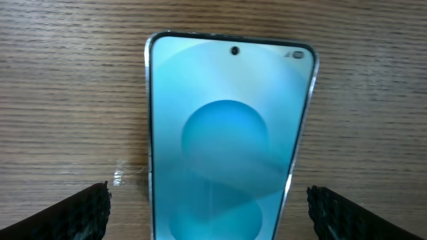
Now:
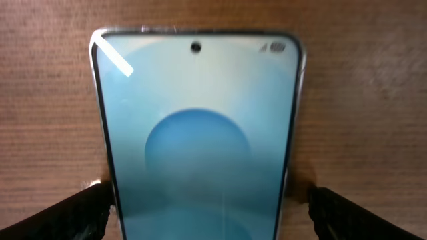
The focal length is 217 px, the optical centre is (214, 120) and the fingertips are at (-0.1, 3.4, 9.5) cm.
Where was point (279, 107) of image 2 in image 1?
[294, 103]
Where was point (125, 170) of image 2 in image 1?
[163, 148]
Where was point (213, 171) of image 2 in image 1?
[236, 153]
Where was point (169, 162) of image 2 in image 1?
[200, 144]
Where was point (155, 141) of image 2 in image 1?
[191, 126]
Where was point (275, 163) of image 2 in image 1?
[286, 149]
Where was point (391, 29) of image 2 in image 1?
[382, 46]
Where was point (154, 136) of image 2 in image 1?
[191, 121]
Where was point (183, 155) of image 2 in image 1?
[213, 138]
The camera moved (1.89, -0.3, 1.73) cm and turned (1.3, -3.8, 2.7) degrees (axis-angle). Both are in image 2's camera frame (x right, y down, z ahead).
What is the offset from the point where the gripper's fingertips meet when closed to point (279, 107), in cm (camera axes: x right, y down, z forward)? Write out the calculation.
In image 1: (294, 103)
Lens distortion: small
Corrected for the turn = (294, 103) rotated by (-1.3, 3.8, -2.7) degrees = (310, 103)
Parallax in x = 310 − 279 = 31 px
Pixels from centre = 310 − 214 = 96 px
Depth = (focal length × move right − pixels from centre × move ahead) ÷ parallax = (217 × 1.89 − 96 × 1.73) ÷ 31 = (410.13 − 166.08) ÷ 31 = 244.05 ÷ 31 = 7.9 cm
Right of the camera = (x − centre x) × depth ÷ focal length = (279 − 214) × 7.9 ÷ 217 = 2.4 cm
Down from the camera = (y − centre y) × depth ÷ focal length = (107 − 120) × 7.9 ÷ 217 = -0.5 cm
Offset = (right, down, depth) − fingertips = (2.4, -0.5, 7.9) − (-0.1, 3.4, 9.5) = (2.5, -3.9, -1.6) cm
Would closing now pinch that exact spot? no
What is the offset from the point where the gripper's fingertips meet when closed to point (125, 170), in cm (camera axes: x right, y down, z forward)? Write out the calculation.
In image 1: (163, 148)
Lens distortion: small
Corrected for the turn = (163, 148) rotated by (-1.3, 3.8, -2.7) degrees = (179, 155)
Parallax in x = 179 − 125 = 54 px
Pixels from centre = 179 − 214 = -35 px
Depth = (focal length × move right − pixels from centre × move ahead) ÷ parallax = (217 × 1.89 − (-35) × 1.73) ÷ 54 = (410.13 − (-60.55)) ÷ 54 = 470.68 ÷ 54 = 8.7 cm
Right of the camera = (x − centre x) × depth ÷ focal length = (125 − 214) × 8.7 ÷ 217 = -3.6 cm
Down from the camera = (y − centre y) × depth ÷ focal length = (170 − 120) × 8.7 ÷ 217 = 2.0 cm
Offset = (right, down, depth) − fingertips = (-3.6, 2.0, 8.7) − (-0.1, 3.4, 9.5) = (-3.5, -1.4, -0.8) cm
Would closing now pinch that exact spot? maybe
